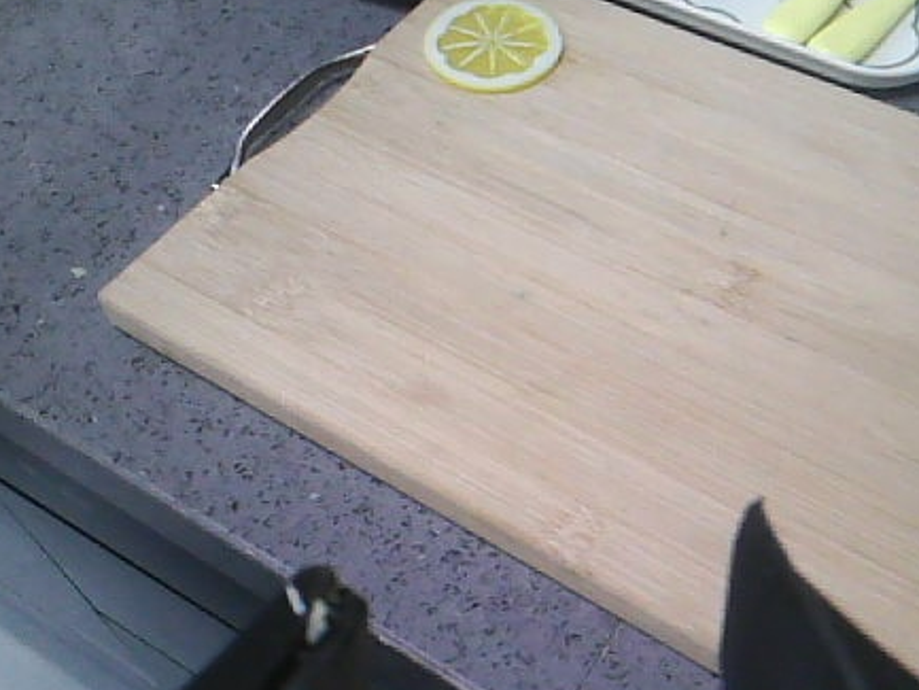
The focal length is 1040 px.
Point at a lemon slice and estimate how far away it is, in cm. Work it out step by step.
Pixel: (493, 43)
Opposite edges: (425, 44), (561, 44)
Apparent size = 561 - 425 = 136 px
Physical size: about 5.6 cm
Distance from the camera = focal length * physical size / apparent size = 1040 * 5.6 / 136 = 42.8 cm
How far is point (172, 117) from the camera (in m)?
0.436
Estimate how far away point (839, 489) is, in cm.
31.5
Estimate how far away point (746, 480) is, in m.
0.317
